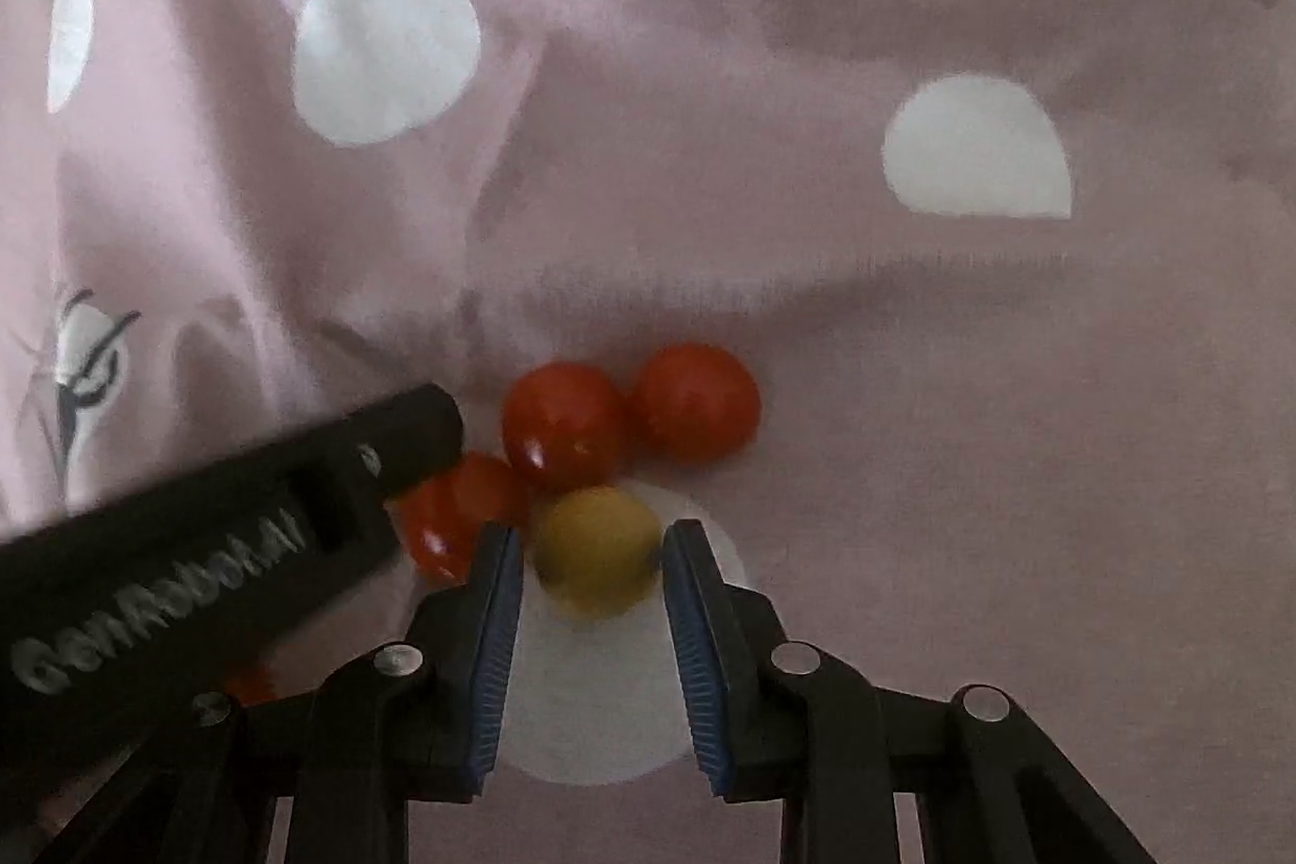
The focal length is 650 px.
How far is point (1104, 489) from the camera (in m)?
0.104
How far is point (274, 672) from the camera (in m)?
0.139
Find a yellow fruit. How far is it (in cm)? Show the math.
Pixel: (599, 549)
Edges: (537, 579), (662, 524)
Apparent span = √((662 - 537)² + (579 - 524)²) = 137 px
Actual span ≈ 2.7 cm
Distance from the camera = focal length × actual span / apparent span = 650 × 2.7 / 137 = 12.8 cm
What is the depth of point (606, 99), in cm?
18.2
